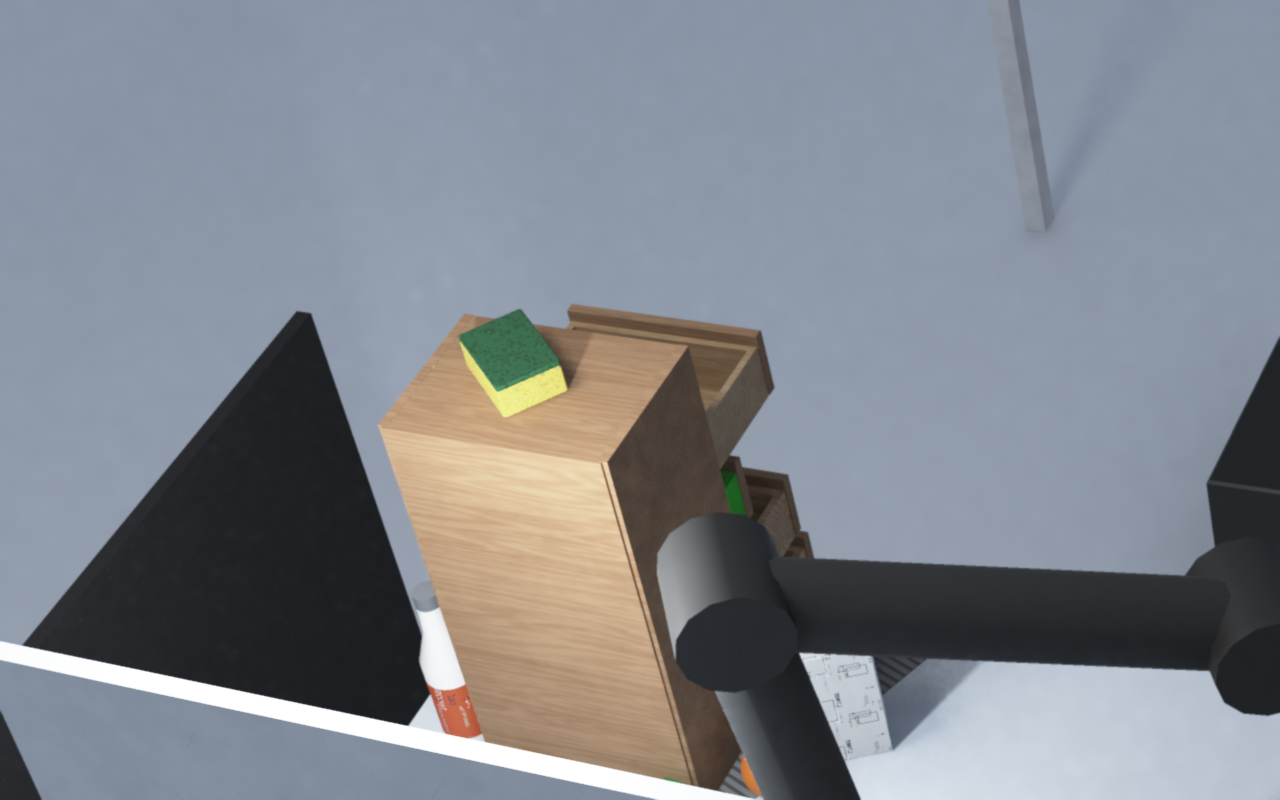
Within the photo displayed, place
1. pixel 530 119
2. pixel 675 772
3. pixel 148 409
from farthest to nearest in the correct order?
1. pixel 530 119
2. pixel 148 409
3. pixel 675 772

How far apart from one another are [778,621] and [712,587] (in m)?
0.063

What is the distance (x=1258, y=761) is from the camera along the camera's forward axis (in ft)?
10.689

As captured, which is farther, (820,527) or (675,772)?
(820,527)

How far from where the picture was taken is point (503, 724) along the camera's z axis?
3.424 m

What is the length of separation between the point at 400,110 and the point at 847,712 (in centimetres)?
318.1

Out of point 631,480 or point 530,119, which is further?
point 530,119

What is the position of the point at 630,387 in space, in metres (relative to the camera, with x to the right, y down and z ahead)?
(-0.009, -0.012, 3.156)

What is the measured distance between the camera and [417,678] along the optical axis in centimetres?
404.8

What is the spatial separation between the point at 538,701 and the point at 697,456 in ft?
1.090

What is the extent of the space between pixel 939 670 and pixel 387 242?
2694 mm

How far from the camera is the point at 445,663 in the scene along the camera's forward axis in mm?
3404

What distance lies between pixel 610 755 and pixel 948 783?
353mm

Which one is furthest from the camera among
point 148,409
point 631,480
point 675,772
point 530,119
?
point 530,119

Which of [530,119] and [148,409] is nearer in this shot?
[148,409]

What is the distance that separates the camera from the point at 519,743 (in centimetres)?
343.3

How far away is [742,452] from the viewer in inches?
207.62

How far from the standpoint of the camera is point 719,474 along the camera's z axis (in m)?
3.287

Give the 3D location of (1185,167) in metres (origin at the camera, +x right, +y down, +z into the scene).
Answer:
(0.952, -0.406, 5.626)

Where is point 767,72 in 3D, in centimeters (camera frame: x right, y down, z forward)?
(24.3, -62.4, 614.4)

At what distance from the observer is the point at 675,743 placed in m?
3.307

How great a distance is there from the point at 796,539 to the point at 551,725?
1.172 feet

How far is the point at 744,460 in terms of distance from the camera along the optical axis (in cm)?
525.6
